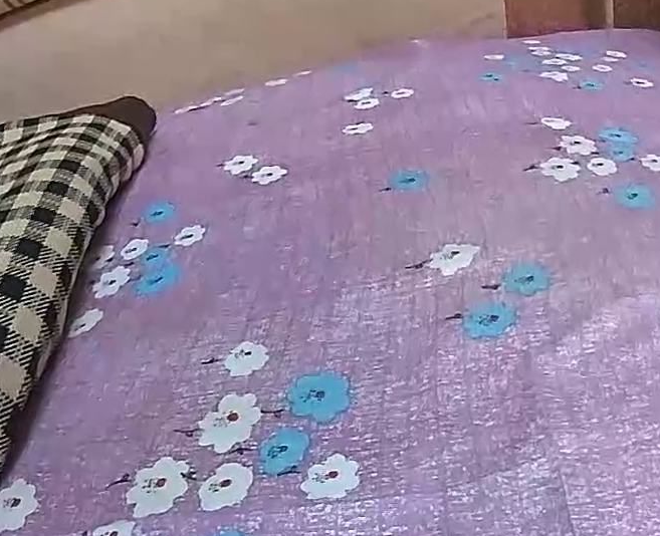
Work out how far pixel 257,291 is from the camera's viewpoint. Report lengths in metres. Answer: Around 0.288 metres.
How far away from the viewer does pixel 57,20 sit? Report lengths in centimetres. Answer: About 61.1 centimetres from the camera.
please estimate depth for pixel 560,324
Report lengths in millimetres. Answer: Approximately 224 millimetres.
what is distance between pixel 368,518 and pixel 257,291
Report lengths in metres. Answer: Close to 0.142 metres.
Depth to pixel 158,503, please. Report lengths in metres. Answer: I'd estimate 0.190 metres.
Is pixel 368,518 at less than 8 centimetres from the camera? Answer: nope
